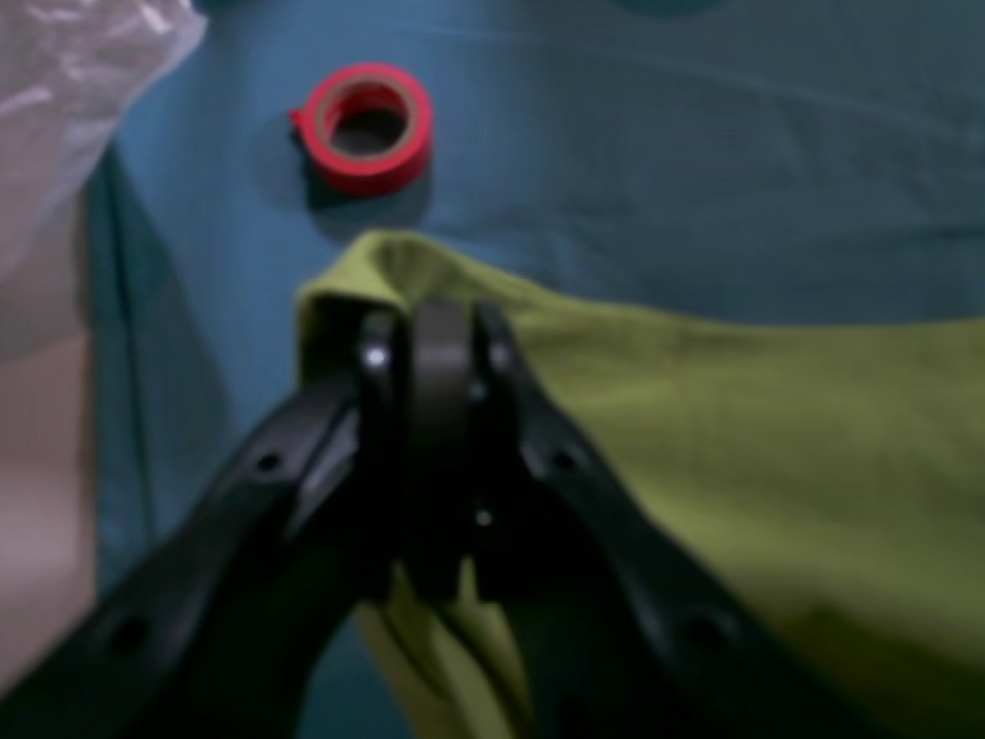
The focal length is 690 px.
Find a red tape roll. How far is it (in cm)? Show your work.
Pixel: (366, 90)
Edge pixels: (340, 70), (399, 189)
Size in pixels = √((399 − 340)² + (189 − 70)²) = 133 px
Physical size ≈ 5.1 cm
Distance from the camera = focal length × physical size ÷ size in pixels = 690 × 5.1 ÷ 133 = 26.5 cm
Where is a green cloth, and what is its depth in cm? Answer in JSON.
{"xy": [943, 485], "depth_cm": 19.4}
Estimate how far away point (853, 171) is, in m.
0.254
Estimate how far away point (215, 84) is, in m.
0.276
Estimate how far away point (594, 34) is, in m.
0.276
